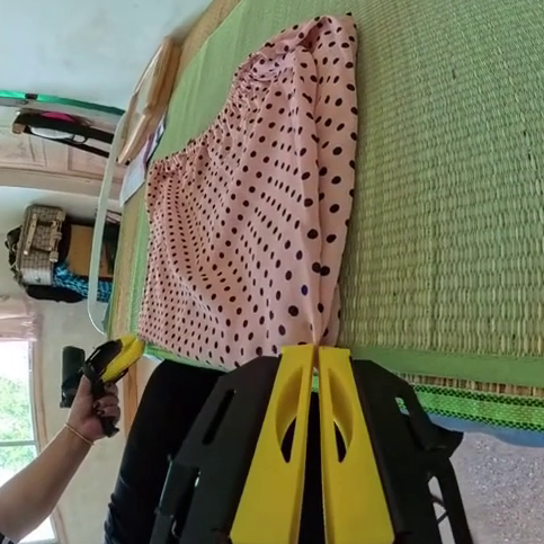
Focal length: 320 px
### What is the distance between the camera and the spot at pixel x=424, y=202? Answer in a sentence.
Looking through the camera, the spot at pixel x=424, y=202 is about 0.18m away.

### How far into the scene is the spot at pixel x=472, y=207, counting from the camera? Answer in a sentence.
The distance from the camera to the spot at pixel x=472, y=207 comes out to 0.15m.

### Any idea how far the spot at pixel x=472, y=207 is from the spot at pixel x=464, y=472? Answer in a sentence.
From the spot at pixel x=472, y=207 to the spot at pixel x=464, y=472 it is 0.72m.

